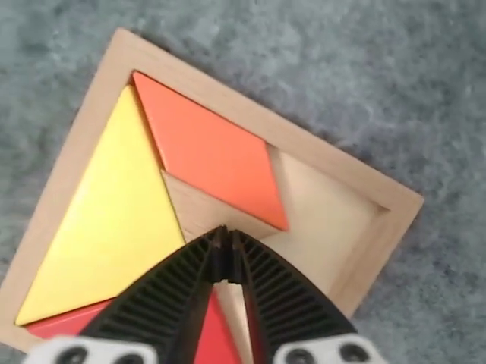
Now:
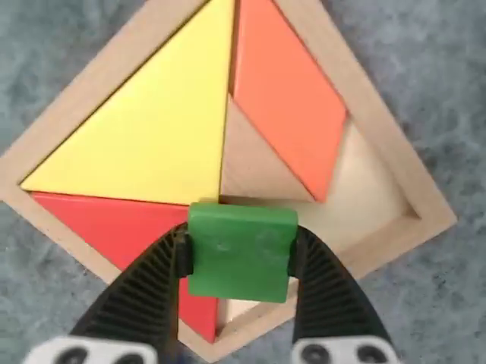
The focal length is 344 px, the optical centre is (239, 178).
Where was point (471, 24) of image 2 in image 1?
[335, 32]
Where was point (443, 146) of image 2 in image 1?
[368, 137]
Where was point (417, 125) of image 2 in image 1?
[334, 129]
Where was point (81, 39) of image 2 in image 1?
[21, 167]
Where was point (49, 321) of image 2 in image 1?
out of view
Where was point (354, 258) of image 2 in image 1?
[340, 273]
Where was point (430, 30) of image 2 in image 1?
[303, 51]
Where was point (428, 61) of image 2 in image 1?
[314, 75]
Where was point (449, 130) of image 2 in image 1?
[366, 122]
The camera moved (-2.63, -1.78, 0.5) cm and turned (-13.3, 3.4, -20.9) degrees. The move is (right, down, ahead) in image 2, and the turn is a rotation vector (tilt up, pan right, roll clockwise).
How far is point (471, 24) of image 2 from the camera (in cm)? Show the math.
In image 1: (335, 32)
Lens distortion: small
With the camera's turn undone = (335, 32) rotated by (13.3, -3.4, 20.9) degrees = (389, -20)
Parallax in x = 389 - 471 = -82 px
Pixels from centre = 389 - 239 = 150 px
Depth = (focal length · move right - pixels from centre · move ahead) / parallax = (344 · (-2.63) - 150 · 0.5) / (-82) = (-904.72 - 75) / (-82) = -979.72 / (-82) = 11.9 cm
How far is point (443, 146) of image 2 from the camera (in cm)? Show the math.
In image 1: (368, 137)
Lens distortion: small
With the camera's turn undone = (368, 137) rotated by (13.3, -3.4, 20.9) degrees = (371, 103)
Parallax in x = 371 - 443 = -72 px
Pixels from centre = 371 - 239 = 132 px
Depth = (focal length · move right - pixels from centre · move ahead) / parallax = (344 · (-2.63) - 132 · 0.5) / (-72) = (-904.72 - 66) / (-72) = -970.72 / (-72) = 13.5 cm
